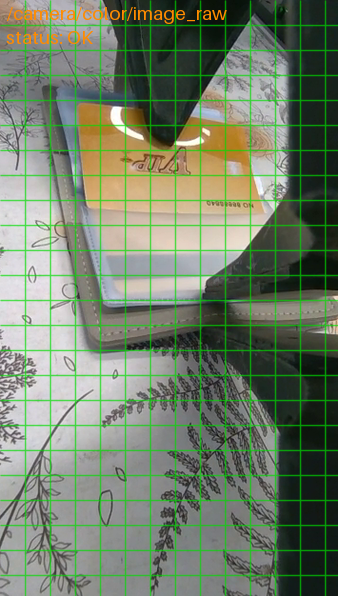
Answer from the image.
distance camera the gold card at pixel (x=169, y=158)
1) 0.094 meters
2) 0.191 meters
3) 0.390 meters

2) 0.191 meters

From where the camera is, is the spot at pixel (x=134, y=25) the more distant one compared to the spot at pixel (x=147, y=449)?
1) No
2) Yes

2) Yes

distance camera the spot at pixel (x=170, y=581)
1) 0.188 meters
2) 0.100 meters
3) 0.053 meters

2) 0.100 meters

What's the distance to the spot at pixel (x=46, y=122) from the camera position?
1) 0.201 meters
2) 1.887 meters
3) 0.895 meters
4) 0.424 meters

1) 0.201 meters

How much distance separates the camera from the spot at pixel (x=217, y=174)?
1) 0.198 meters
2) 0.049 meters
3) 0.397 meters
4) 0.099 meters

1) 0.198 meters

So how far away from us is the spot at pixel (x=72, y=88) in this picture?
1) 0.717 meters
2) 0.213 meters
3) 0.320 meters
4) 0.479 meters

2) 0.213 meters

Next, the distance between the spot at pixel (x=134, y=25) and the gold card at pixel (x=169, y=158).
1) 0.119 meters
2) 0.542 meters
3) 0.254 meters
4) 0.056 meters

4) 0.056 meters

